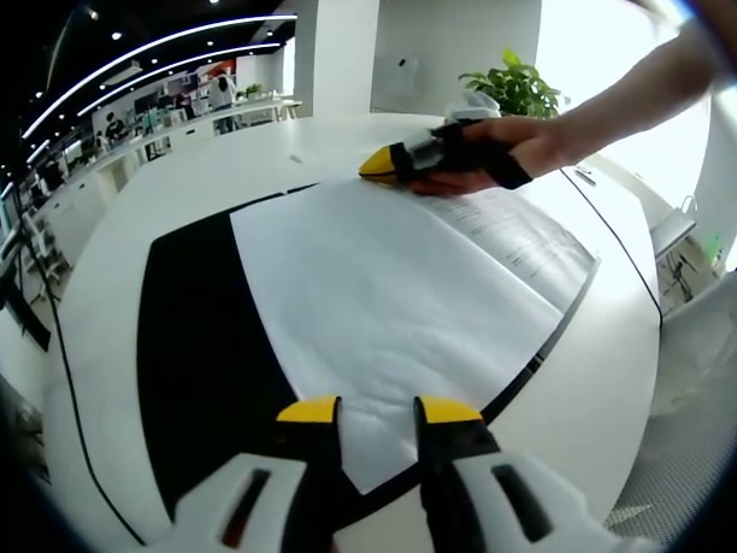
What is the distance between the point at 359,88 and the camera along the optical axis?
7.671ft

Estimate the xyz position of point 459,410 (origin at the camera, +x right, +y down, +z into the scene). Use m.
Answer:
(0.037, 0.055, 0.090)

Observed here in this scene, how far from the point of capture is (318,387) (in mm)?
126

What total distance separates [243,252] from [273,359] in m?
0.116

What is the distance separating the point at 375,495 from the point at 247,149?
636 mm

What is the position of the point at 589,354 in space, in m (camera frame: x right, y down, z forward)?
(0.178, 0.063, 0.139)

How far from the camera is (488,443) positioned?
6.4cm

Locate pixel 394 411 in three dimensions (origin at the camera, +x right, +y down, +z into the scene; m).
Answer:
(0.013, 0.069, 0.118)

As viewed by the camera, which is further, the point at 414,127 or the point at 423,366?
the point at 414,127

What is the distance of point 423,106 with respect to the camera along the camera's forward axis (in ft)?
8.382

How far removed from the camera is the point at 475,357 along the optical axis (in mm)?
139

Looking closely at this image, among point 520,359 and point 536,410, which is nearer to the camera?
point 536,410

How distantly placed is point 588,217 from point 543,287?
34.5 centimetres

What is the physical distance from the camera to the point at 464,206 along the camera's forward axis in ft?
0.891

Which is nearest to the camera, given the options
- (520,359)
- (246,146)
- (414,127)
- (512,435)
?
(512,435)

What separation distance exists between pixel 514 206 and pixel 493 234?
0.361 feet

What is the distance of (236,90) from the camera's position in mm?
3111

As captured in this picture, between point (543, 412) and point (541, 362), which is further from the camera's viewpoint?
point (541, 362)

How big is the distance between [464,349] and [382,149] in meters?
0.249

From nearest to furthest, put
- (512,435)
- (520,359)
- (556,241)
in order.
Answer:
(512,435) < (520,359) < (556,241)

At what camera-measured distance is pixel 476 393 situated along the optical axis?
0.406ft

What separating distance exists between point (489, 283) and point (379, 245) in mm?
97

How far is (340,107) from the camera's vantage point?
239.7 centimetres
